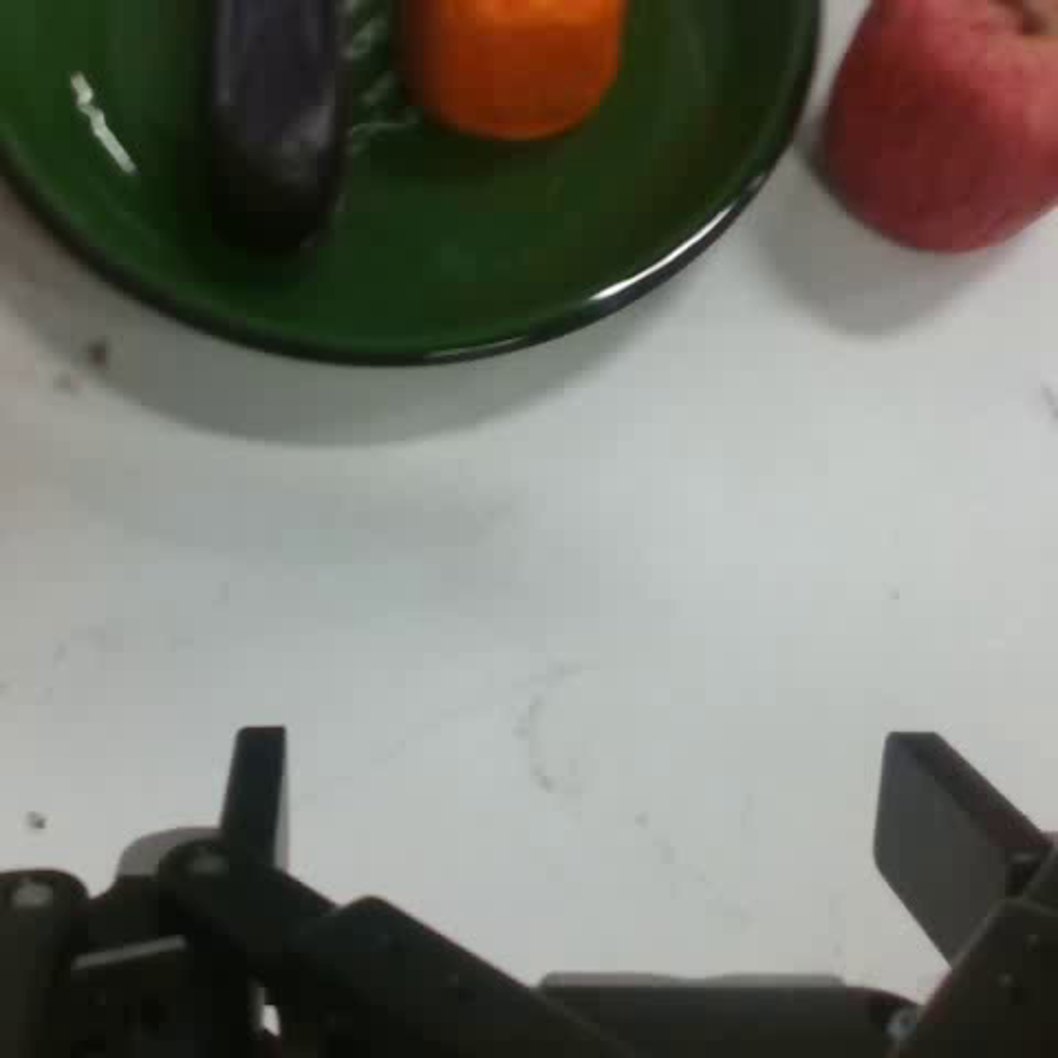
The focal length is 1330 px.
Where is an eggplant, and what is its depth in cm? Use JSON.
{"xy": [276, 113], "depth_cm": 30.9}
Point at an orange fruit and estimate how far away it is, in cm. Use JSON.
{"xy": [512, 62], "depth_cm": 32.5}
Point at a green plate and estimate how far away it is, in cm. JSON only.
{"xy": [530, 265], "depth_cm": 34.0}
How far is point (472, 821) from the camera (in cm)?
31.1
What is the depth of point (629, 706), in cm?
31.8
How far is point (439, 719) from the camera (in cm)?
31.7
